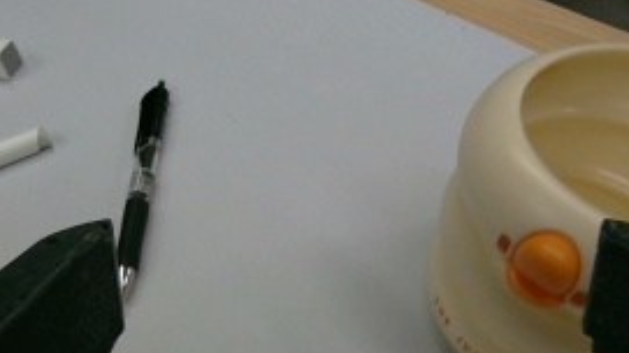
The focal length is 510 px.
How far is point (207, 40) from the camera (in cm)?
34.3
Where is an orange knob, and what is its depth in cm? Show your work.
Location: (544, 268)
Opposite edges: (525, 299), (562, 234)
Size in pixels = sqrt((562 - 525)**2 + (299 - 234)**2) = 75 px
Actual size ~ 2.0 cm
Distance = focal length * actual size / size in pixels = 510 * 2.0 / 75 = 13.6 cm
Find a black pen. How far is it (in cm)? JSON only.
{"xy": [154, 105], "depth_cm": 28.8}
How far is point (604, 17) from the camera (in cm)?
141.9
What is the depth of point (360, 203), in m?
0.25
